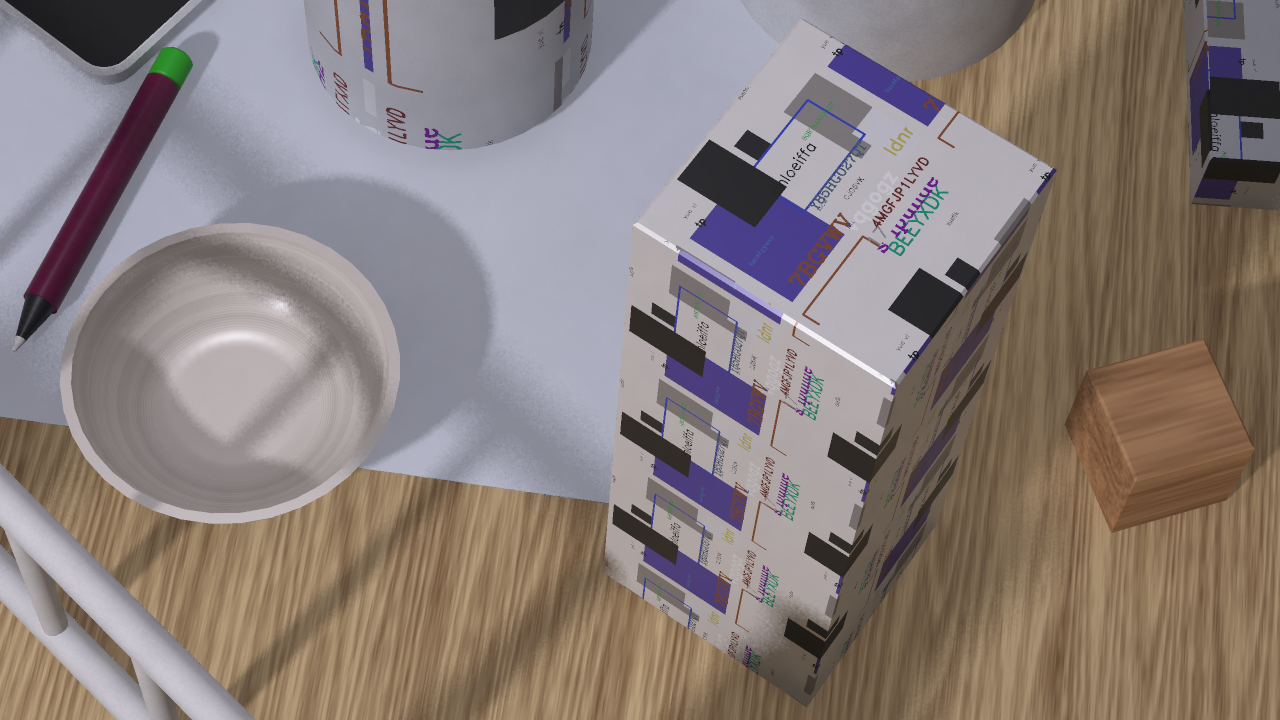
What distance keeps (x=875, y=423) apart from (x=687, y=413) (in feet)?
0.220

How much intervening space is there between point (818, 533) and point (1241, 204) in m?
0.232

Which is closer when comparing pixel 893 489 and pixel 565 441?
pixel 893 489

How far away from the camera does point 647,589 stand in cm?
76.0

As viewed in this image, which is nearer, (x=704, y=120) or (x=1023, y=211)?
(x=1023, y=211)

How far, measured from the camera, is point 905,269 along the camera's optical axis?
0.599 m

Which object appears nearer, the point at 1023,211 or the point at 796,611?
the point at 1023,211

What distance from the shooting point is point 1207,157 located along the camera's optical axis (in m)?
0.815

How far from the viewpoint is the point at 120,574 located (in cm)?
76.5

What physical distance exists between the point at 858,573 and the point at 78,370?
225 millimetres

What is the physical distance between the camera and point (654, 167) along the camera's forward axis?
832 millimetres

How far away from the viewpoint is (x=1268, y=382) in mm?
808

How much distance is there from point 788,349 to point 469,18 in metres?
0.202

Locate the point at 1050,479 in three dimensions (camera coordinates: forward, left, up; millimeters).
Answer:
(791, -115, -34)

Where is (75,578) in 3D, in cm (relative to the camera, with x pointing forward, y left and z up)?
(66.4, 13.3, -5.2)

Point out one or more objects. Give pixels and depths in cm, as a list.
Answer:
- box (809, 352): 59.8 cm
- cube (1158, 435): 75.9 cm

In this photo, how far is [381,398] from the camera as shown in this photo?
76.7 centimetres

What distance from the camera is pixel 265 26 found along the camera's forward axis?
84.8cm
